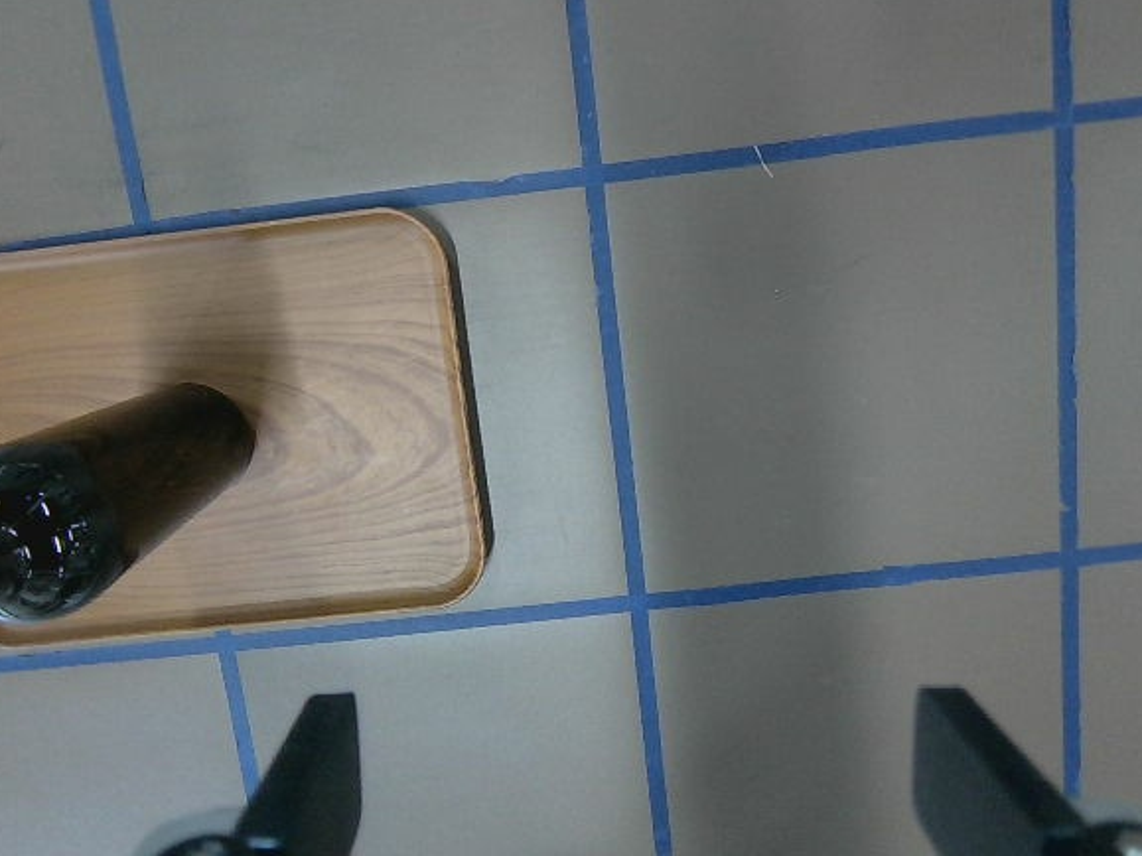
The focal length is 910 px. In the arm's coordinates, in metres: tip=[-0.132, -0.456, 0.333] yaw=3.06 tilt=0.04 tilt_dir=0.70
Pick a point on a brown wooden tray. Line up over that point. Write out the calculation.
Brown wooden tray: pixel (320, 322)
Going straight down, the gripper lands at: (602, 403)
Gap right in the image ≈ -0.151 m
Gap up in the image ≈ 0.048 m
Image right, in the arm's axes = (cos(yaw), sin(yaw)) = (cos(3.06), sin(3.06)) = (-0.997, 0.082)
Image up, in the arm's axes = (-sin(yaw), cos(yaw)) = (-0.082, -0.997)
Move = gap right * image right + gap up * image up = -0.151 * (-0.997, 0.082) + 0.048 * (-0.082, -0.997) = (0.147, -0.060) m
Target = tip + move = (-0.132, -0.456) + (0.147, -0.060) = (0.015, -0.516) m
Length of the move = sqrt(0.147^2 + (-0.060)^2) = 0.159 m
Lined up already (within 0.02 m)? 0.159 >= 0.02, so no
